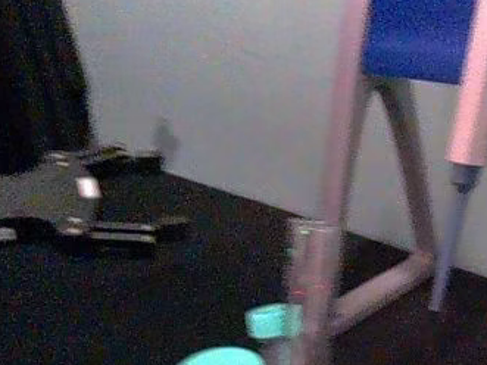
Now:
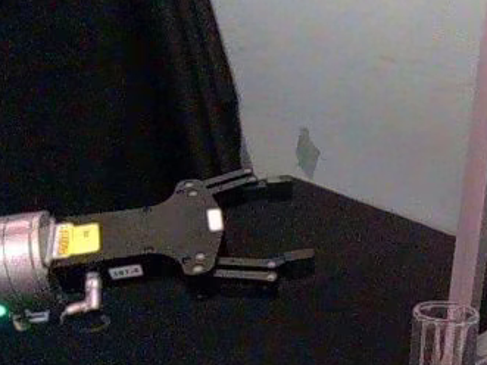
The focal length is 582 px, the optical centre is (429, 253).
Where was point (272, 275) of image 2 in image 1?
[150, 238]
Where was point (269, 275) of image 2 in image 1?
[147, 238]
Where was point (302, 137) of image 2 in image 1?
[160, 126]
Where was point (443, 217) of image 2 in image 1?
[304, 201]
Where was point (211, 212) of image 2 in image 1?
[83, 181]
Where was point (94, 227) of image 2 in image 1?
out of view
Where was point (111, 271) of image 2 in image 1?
out of view
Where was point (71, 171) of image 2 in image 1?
out of view
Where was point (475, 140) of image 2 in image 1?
[335, 122]
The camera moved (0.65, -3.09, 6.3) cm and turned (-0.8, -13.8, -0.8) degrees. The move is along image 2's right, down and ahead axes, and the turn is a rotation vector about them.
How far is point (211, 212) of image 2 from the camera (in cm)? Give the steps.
Match in image 1: (83, 181)
Lens distortion: small
With the camera's turn undone = (83, 181) rotated by (0.8, 13.8, 0.8) degrees = (252, 177)
Shift in x = 252 − 211 = 41 px
Pixels from centre = 252 − 429 = -177 px
Depth = (focal length × move right − pixels from centre × move ahead) ÷ shift = (582 × 0.65 − (-177) × 6.3) ÷ 41 = (378.3 − (-1115.1)) ÷ 41 = 1493.4 ÷ 41 = 36.4 cm
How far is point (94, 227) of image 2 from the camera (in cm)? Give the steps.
Match in image 1: out of view, so can't triangulate
Depth ≈ 35.2 cm
